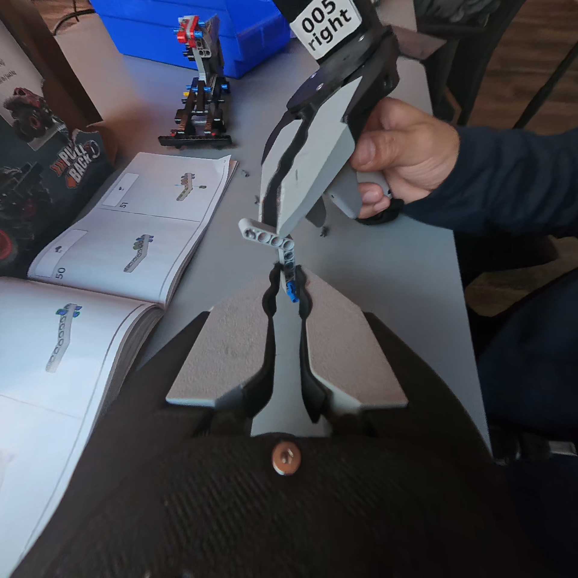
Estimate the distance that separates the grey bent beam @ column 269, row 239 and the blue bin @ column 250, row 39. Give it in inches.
16.7
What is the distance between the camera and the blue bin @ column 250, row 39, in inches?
14.3
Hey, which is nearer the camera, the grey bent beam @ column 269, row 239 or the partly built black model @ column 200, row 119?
grey bent beam
